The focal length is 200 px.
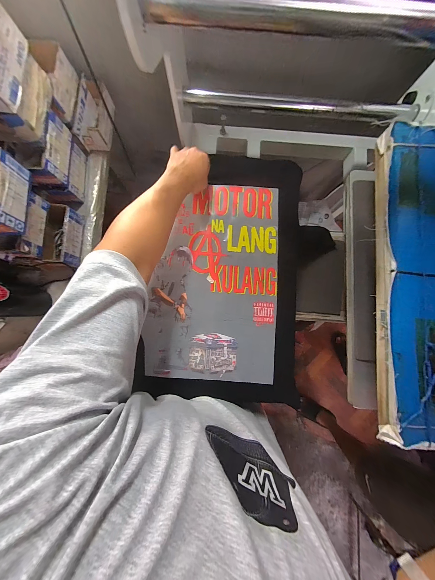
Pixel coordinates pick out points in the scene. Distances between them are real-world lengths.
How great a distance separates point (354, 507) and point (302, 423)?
63.0cm

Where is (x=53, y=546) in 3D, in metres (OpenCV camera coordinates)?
(-0.092, 0.144, 0.115)

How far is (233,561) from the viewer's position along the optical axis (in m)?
0.15

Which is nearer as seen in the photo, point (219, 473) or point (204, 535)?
point (204, 535)

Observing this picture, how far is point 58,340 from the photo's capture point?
0.597 ft

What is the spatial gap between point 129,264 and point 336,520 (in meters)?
2.07

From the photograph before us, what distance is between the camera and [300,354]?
1.43 meters

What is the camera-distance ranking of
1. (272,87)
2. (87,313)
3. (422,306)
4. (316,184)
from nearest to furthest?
(87,313) → (422,306) → (272,87) → (316,184)

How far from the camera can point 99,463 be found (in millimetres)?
143

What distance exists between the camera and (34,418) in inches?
5.48

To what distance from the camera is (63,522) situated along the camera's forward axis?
0.12m

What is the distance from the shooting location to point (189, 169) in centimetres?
39.1

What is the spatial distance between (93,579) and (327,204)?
1.25 meters

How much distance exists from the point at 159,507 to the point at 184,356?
0.31 m

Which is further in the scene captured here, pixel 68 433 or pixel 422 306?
pixel 422 306

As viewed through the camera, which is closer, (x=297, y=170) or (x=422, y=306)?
(x=422, y=306)

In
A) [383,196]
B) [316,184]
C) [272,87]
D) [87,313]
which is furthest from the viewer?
[316,184]

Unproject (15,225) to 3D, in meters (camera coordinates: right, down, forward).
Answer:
(-0.424, -0.136, 0.429)

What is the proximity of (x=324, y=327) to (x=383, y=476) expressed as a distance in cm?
77.2

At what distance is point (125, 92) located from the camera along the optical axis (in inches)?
27.66

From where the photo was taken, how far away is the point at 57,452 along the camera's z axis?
134mm

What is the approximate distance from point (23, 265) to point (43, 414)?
1.905 ft

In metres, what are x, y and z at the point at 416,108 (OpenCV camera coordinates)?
(0.478, -0.436, 0.490)
